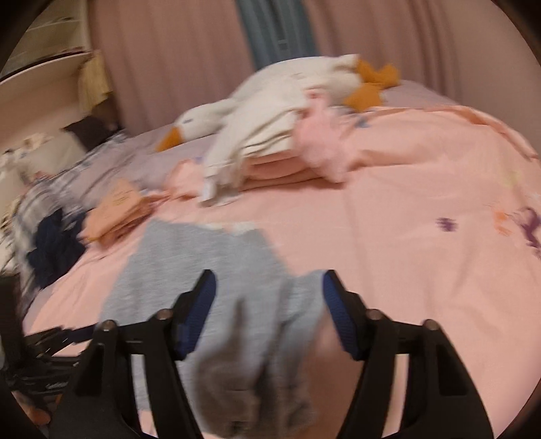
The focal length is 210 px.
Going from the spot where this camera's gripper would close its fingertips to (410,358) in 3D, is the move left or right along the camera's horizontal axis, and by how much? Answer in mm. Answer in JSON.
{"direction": "right", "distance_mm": 57}

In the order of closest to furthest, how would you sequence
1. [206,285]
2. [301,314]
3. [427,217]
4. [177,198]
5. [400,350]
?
[400,350]
[206,285]
[301,314]
[427,217]
[177,198]

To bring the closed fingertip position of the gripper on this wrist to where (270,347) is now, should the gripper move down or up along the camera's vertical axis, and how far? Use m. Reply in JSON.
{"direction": "down", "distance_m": 0.056}

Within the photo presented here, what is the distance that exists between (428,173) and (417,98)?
56.7 centimetres

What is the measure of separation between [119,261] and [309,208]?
362 mm

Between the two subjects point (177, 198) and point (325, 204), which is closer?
point (325, 204)

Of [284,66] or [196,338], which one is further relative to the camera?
[284,66]

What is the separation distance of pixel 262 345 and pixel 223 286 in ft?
0.23

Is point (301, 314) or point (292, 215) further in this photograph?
point (292, 215)

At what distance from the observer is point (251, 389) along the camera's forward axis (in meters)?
0.11

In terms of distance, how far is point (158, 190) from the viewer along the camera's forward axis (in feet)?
1.53

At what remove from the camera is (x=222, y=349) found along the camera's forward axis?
0.14 metres

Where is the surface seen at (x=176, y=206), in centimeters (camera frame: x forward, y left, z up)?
(42.3, 20.9, 3.1)

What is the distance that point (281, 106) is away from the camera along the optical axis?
291 millimetres

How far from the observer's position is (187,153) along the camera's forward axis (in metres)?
0.51

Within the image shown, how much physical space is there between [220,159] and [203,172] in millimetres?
65

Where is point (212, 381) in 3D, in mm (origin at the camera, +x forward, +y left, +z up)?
(113, 43, -117)

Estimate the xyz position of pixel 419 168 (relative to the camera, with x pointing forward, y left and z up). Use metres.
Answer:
(0.304, -0.273, 0.098)

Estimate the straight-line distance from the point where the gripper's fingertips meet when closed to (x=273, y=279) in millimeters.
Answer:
43

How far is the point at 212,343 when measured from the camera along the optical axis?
0.14m

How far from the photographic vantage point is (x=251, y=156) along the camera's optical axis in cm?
30.6

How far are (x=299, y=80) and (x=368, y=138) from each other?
0.17 metres

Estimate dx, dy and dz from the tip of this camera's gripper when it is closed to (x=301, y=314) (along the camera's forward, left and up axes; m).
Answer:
(0.022, -0.022, -0.038)

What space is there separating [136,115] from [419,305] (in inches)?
64.79

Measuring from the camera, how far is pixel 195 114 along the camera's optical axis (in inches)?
25.71

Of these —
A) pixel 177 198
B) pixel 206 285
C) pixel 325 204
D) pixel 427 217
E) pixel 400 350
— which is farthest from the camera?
pixel 177 198

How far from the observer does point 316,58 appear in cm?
53.1
